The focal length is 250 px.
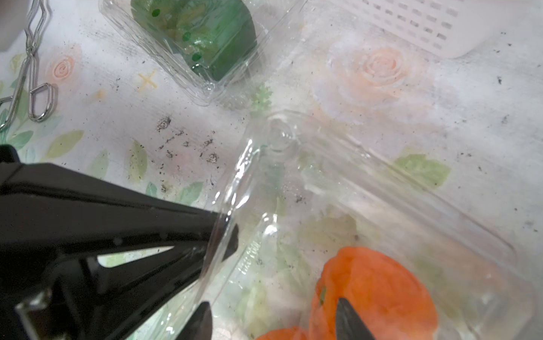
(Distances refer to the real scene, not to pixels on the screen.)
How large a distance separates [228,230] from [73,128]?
277 millimetres

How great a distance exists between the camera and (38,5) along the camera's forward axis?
0.36 metres

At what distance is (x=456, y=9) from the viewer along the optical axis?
152mm

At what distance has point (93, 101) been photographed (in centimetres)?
29.1

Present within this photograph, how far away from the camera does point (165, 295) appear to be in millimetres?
107

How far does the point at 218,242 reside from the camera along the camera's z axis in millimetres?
116

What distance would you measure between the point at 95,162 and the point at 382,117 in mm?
289

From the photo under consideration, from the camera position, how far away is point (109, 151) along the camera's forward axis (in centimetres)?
27.0

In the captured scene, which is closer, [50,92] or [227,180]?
[227,180]

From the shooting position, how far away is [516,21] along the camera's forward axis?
20.2cm

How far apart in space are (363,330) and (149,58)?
12.27 inches

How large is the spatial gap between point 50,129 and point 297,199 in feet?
0.99

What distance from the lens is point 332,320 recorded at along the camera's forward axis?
145 millimetres

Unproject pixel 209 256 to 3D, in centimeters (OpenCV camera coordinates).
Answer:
(-2.8, 3.6, 11.5)

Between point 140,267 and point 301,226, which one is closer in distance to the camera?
point 140,267

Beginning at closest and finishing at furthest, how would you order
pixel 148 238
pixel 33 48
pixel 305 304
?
pixel 148 238 → pixel 305 304 → pixel 33 48

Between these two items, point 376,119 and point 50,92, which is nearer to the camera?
point 376,119

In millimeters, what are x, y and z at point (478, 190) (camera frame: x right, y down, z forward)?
(149, 14, 184)

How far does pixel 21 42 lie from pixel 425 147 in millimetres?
511

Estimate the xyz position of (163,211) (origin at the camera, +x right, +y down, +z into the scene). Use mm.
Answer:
(-43, 15, 101)

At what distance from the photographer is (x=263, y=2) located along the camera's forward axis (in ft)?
0.86

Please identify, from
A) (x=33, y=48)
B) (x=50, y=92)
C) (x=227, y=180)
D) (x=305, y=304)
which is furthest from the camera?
(x=33, y=48)

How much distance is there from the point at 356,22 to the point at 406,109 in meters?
0.09
